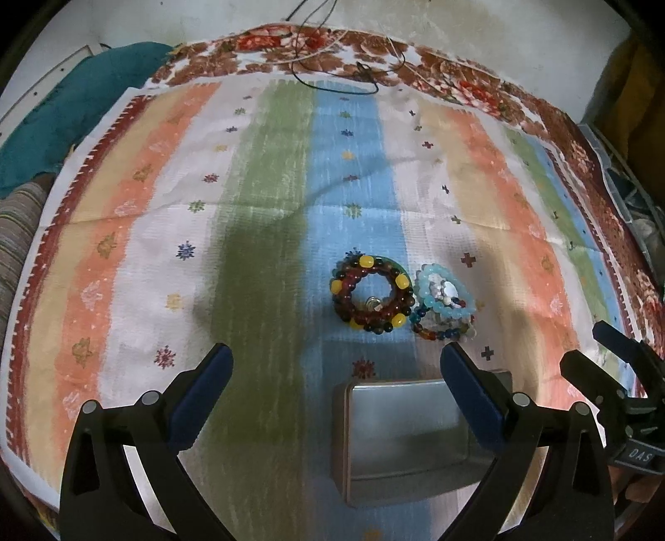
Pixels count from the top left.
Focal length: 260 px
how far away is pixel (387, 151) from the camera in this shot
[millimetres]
Around 360 millimetres.

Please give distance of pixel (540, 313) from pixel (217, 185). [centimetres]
About 47.0 centimetres apart.

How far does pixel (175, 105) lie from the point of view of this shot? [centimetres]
Roughly 36.8 centimetres.

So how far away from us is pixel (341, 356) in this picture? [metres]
Close to 0.224 metres.

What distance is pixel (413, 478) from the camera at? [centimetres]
Maybe 17.3 centimetres.

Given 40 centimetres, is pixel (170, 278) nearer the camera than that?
Yes

